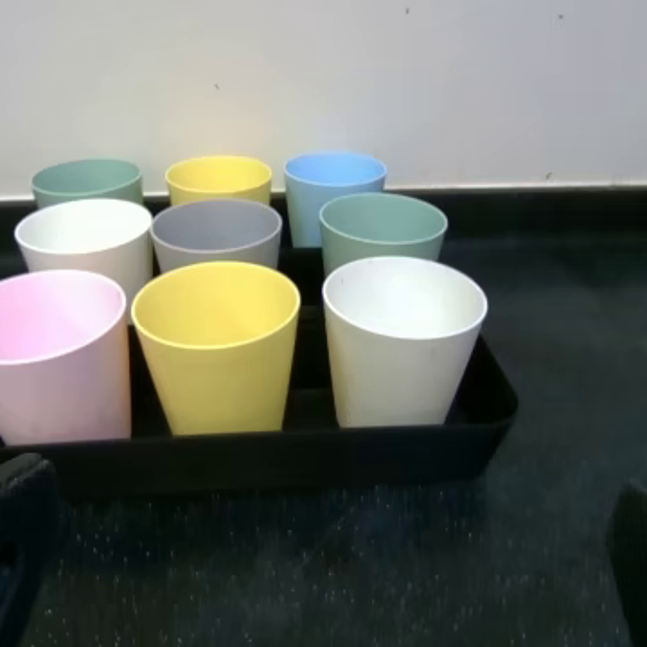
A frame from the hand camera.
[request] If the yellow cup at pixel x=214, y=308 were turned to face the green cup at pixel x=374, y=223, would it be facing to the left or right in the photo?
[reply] right
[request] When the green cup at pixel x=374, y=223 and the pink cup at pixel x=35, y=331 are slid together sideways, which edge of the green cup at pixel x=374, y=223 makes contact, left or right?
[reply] left
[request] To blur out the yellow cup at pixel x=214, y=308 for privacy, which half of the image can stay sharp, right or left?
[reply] right
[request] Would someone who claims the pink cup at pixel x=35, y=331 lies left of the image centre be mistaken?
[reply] no
